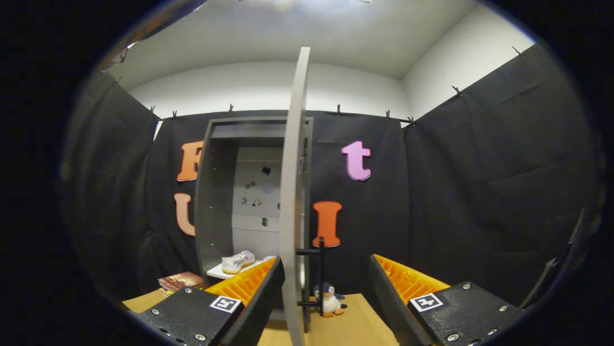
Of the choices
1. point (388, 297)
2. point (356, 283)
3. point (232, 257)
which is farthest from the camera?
point (356, 283)

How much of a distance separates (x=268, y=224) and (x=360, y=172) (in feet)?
1.768

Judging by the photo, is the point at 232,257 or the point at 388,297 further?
the point at 232,257

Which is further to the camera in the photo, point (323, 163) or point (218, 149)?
point (323, 163)

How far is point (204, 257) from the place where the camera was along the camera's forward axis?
0.483 metres

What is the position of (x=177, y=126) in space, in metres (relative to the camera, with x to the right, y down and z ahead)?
(-1.033, -0.428, 1.148)

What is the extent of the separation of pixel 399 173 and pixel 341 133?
1.358 ft

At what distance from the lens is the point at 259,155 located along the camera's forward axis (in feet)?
2.849

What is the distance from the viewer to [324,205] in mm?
876

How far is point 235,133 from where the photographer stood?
59.9 cm

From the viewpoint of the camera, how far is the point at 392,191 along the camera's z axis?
0.892 meters

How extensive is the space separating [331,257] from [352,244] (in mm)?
126

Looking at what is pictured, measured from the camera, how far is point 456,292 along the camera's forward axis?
0.049 metres

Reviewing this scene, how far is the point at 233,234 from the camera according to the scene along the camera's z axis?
29.42 inches

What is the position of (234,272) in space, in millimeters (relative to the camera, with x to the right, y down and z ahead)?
(-252, 368, 494)

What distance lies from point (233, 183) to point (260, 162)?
17.2 cm

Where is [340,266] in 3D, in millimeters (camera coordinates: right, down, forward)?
(153, 530, 797)

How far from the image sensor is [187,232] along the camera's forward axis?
885 mm

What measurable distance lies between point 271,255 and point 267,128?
1.966 feet

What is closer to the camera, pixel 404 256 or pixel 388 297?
pixel 388 297

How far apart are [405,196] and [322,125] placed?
0.658 meters

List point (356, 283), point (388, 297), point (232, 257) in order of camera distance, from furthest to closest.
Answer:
point (356, 283) → point (232, 257) → point (388, 297)

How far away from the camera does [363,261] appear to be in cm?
79.8
